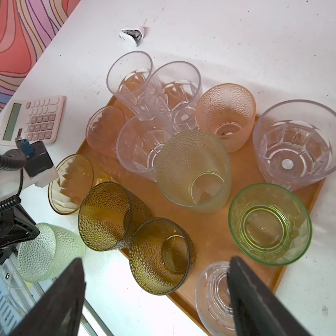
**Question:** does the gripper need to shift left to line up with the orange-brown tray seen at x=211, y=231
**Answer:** No

